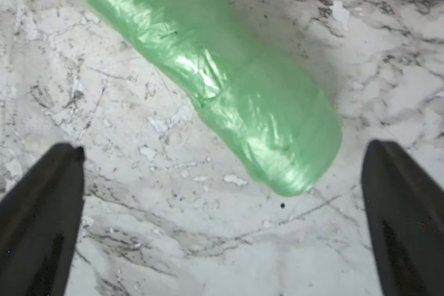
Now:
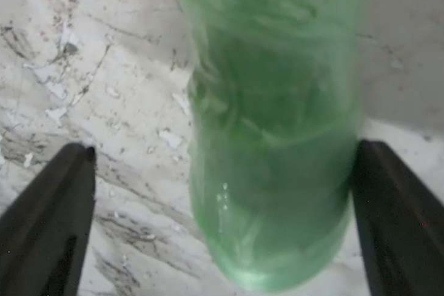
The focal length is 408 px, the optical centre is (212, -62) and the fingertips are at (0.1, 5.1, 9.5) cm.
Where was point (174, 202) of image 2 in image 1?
[153, 207]
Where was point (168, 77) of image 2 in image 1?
[144, 105]
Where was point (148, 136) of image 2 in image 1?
[132, 154]
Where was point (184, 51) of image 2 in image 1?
[153, 83]
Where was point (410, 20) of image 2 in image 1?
[279, 42]
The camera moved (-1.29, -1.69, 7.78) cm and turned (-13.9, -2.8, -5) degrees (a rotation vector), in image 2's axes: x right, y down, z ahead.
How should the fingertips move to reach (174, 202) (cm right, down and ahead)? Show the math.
Same point in image 1: (153, 207)
Lens distortion: small
Without the rotation = (153, 207) rotated by (13.9, 2.8, 5) degrees = (162, 77)
Shift in y = 77 − 202 = -125 px
Pixels from centre = 77 − (-62) = 139 px
Depth = (focal length × move down − pixels from centre × move ahead) ÷ shift = (408 × (-1.69) − 139 × 7.78) ÷ (-125) = (-689.52 − 1081.42) ÷ (-125) = -1770.94 ÷ (-125) = 14.2 cm
Right of the camera ≈ -1.3 cm
Down from the camera ≈ 8.6 cm
Offset = (right, down, depth) − fingertips = (-1.3, 8.6, 14.2) − (0.1, 5.1, 9.5) = (-1.4, 3.5, 4.7) cm
Between the fingers? no
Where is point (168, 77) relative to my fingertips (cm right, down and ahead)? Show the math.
Same point in image 1: (144, 105)
Lens distortion: small, but non-square pixels can throw off triangulation
Depth by eye ≈ 12.1 cm
Right of the camera ≈ -1.3 cm
Down from the camera ≈ 3.9 cm
Offset = (right, down, depth) − fingertips = (-1.3, 3.9, 12.1) − (0.1, 5.1, 9.5) = (-1.4, -1.2, 2.6) cm
Between the fingers? no
